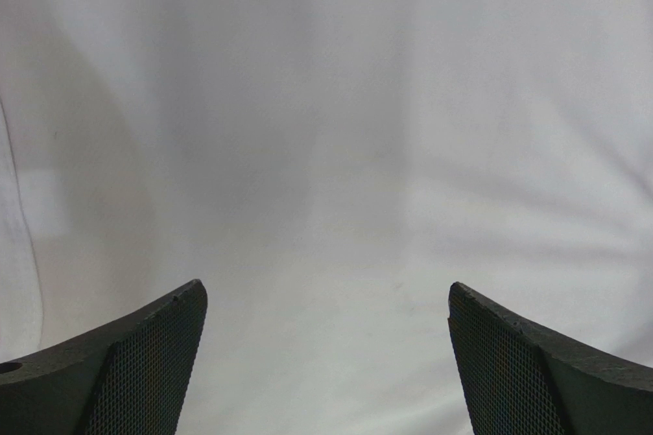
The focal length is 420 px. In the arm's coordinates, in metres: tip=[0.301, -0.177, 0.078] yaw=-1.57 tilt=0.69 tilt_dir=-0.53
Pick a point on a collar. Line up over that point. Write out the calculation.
Collar: pixel (0, 209)
Spot straight below the gripper: (274, 239)
Gap right in the image ≈ -0.109 m
Gap up in the image ≈ 0.023 m
Image right, in the arm's axes = (cos(yaw), sin(yaw)) = (cos(-1.57), sin(-1.57)) = (0.001, -1.000)
Image up, in the arm's axes = (-sin(yaw), cos(yaw)) = (1.000, 0.001)
Move = gap right · image right + gap up · image up = -0.109 · (0.001, -1.000) + 0.023 · (1.000, 0.001) = (0.023, 0.109) m
New position = tip + move = (0.301, -0.177) + (0.023, 0.109) = (0.324, -0.068) m
Distance to move = √(0.023² + 0.109²) = 0.111 m
Lined up already (within 0.02 m)? 0.111 ≥ 0.02, so no
